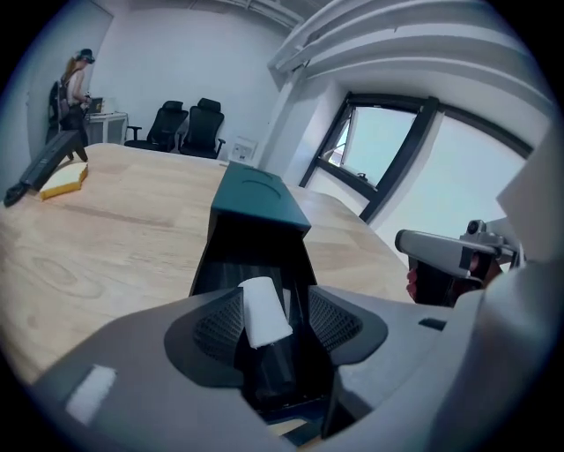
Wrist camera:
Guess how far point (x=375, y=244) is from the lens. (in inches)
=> 18.9 in
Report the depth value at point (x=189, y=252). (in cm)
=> 16.1 cm
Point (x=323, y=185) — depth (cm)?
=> 140.3 cm
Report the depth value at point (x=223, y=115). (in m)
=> 1.591 m
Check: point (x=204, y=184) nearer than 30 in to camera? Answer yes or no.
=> yes
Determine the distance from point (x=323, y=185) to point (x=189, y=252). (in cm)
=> 145.4 cm
